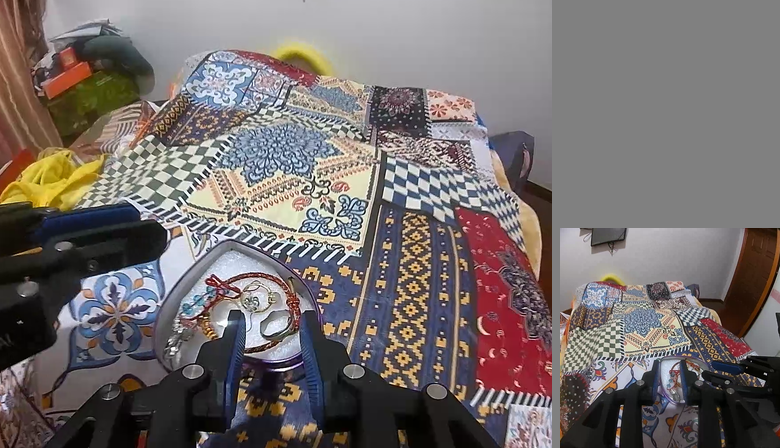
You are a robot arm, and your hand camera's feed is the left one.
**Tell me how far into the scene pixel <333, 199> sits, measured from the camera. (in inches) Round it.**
about 10 in

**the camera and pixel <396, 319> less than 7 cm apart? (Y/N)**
N

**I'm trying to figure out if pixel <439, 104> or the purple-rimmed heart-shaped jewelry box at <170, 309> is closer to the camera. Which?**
the purple-rimmed heart-shaped jewelry box at <170, 309>

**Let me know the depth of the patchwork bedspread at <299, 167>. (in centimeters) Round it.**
about 27 cm

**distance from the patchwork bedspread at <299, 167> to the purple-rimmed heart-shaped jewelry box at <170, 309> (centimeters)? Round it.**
about 18 cm

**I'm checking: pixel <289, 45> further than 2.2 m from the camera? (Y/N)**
N

